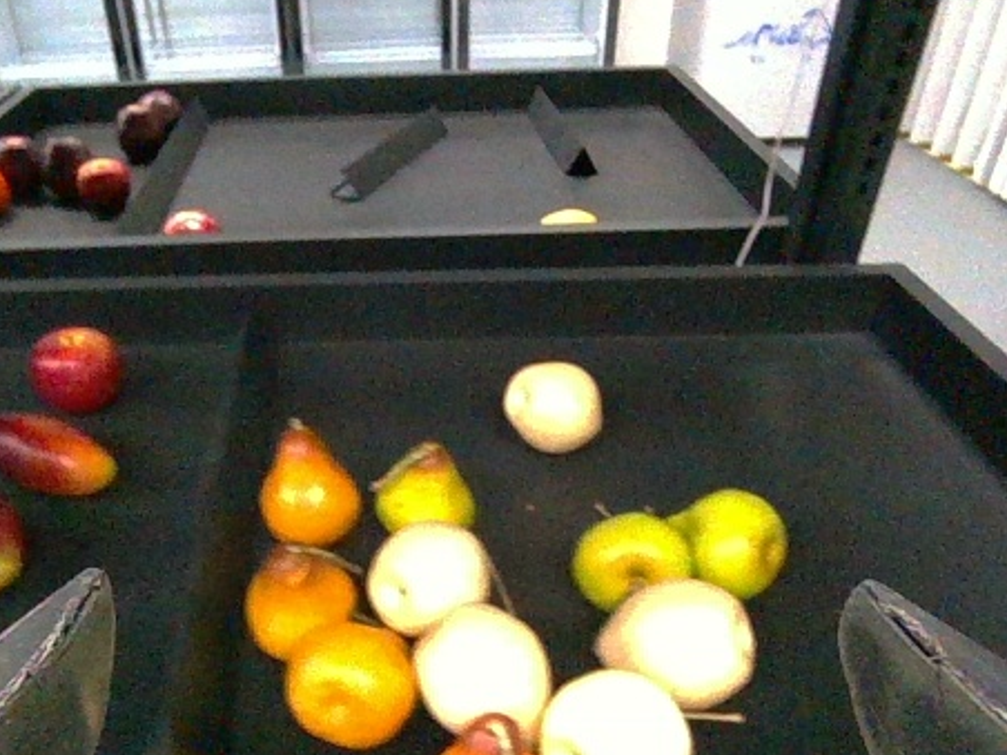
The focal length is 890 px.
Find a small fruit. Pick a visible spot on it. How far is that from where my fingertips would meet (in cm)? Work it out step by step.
Where the fingertips would meet: pixel (473, 608), depth ≈ 10.0 cm
Small fruit: pixel (38, 453), depth ≈ 72.9 cm
Ahead = object depth - fingertip depth = 72.9 - 10.0 = 62.9 cm
Right of the fingertips ≈ -30.9 cm
Down from the fingertips ≈ 1.4 cm
Distance = √(ahead² + right² + down²) = √(62.9² + (-30.9)² + 1.4²) = 70.1 cm
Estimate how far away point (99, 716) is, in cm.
9.4
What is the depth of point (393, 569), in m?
0.603
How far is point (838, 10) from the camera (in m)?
0.879
